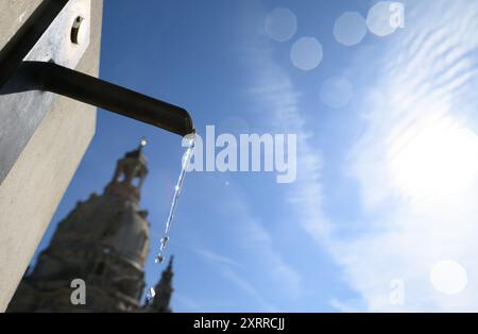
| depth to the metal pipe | 16.1 inches |
